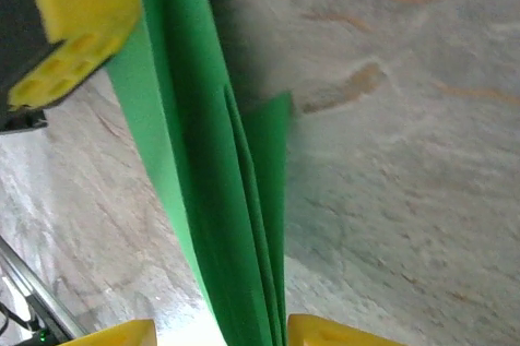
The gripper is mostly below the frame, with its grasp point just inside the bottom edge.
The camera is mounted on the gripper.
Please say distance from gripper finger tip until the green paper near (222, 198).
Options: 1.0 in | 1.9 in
1.9 in

